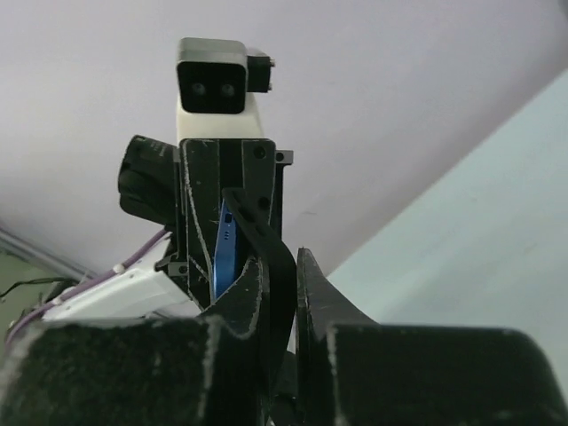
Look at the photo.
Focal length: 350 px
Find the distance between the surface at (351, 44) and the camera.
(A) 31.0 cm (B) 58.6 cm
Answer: (B) 58.6 cm
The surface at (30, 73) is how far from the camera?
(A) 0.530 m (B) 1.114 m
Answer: (A) 0.530 m
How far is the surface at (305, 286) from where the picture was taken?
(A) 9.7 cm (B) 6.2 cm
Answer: (A) 9.7 cm
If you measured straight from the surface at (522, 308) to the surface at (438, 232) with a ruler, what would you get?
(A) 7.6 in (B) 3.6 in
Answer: (A) 7.6 in
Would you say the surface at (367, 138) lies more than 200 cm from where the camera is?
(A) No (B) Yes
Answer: (A) No
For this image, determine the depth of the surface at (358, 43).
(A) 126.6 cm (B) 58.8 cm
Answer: (B) 58.8 cm
